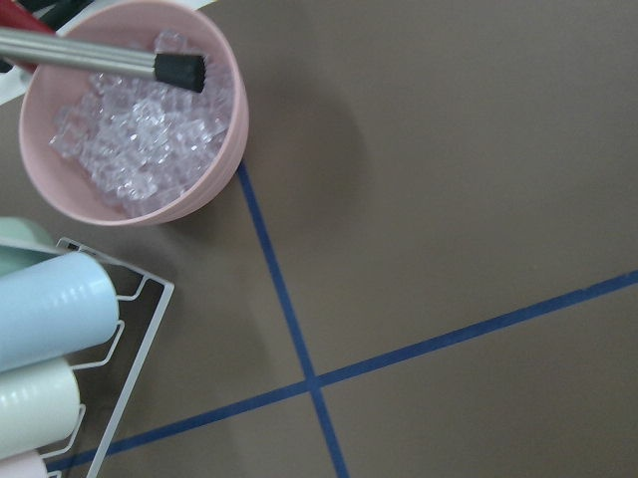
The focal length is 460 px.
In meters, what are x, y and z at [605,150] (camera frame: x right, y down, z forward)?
(0.235, -0.075, 0.379)

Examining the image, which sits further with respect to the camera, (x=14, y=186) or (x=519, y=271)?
(x=14, y=186)

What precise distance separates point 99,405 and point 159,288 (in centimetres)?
12.3

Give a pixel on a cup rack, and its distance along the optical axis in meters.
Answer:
(131, 300), 0.444 meters

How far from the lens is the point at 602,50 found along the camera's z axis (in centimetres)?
39.3

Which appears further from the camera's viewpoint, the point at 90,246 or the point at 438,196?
the point at 90,246

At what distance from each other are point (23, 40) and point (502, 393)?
468 mm

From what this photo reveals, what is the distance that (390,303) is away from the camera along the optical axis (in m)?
0.40

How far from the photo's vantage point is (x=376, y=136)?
42.1 centimetres

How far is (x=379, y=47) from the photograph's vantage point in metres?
0.43

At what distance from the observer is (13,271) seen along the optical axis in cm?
33.4

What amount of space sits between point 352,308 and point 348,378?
59 millimetres

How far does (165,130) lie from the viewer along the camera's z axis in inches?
15.63

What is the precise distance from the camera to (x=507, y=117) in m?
0.40

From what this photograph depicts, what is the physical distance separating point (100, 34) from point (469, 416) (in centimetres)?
44.3

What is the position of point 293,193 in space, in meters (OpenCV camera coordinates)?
(-0.024, -0.045, 0.429)

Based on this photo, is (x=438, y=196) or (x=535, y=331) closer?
(x=535, y=331)

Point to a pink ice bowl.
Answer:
(214,149)

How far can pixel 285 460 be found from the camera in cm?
39.2
